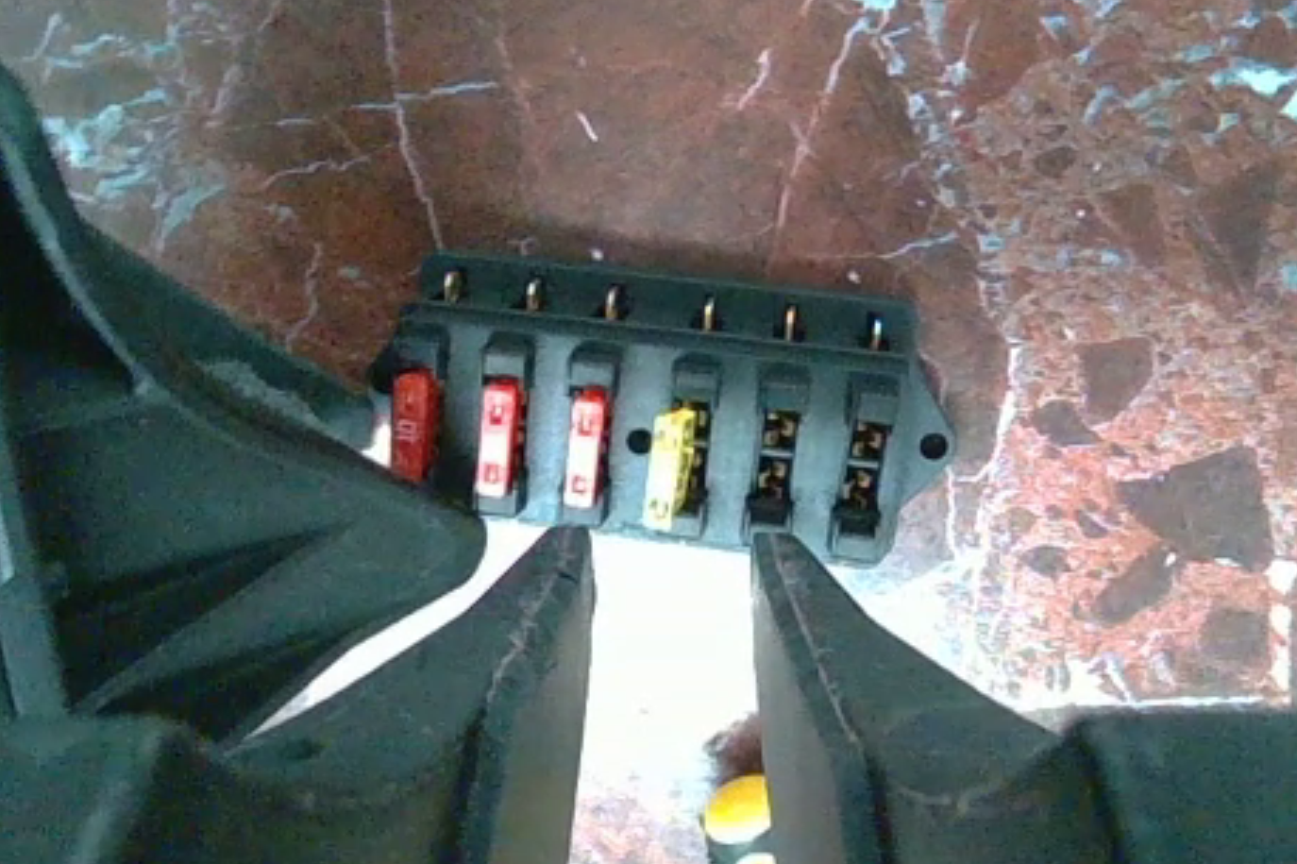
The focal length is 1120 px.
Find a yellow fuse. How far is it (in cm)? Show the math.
Pixel: (675, 434)
Opposite edges: (663, 527), (678, 409)
Span in the image = sqrt((678 - 663)^2 + (527 - 409)^2) = 119 px
Actual span ≈ 2.1 cm
Distance = focal length * actual span / span in the image = 1120 * 2.1 / 119 = 19.8 cm
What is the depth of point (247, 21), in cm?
20.7
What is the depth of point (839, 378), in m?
0.20
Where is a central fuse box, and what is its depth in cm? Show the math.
Pixel: (598, 395)
Opposite edges: (375, 369), (951, 441)
Span in the image = sqrt((951 - 375)^2 + (441 - 369)^2) = 580 px
Actual span ≈ 10.8 cm
Distance = focal length * actual span / span in the image = 1120 * 10.8 / 580 = 20.9 cm
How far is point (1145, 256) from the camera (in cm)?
20.1
